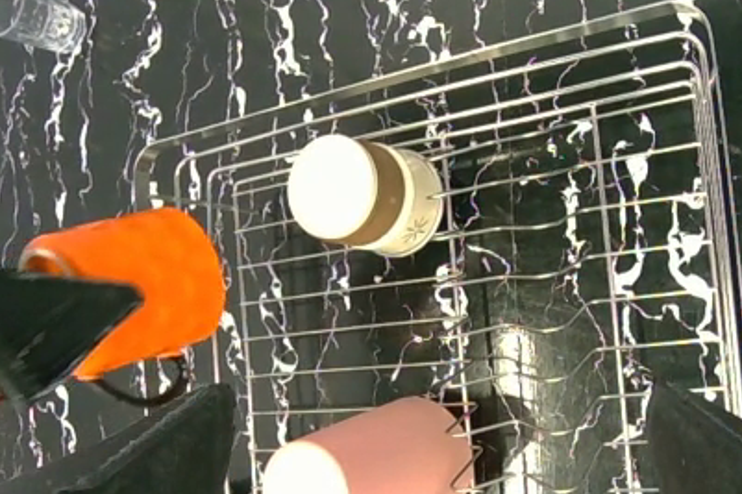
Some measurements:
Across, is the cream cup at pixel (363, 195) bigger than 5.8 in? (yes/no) no
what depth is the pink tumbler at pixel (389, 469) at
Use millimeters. 430 mm
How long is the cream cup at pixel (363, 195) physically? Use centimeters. 10.8 cm
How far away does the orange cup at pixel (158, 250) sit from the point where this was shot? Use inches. 16.4 in
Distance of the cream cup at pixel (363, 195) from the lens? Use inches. 17.3 in
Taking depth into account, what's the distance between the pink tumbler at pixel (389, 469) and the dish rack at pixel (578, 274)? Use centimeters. 18.4 cm
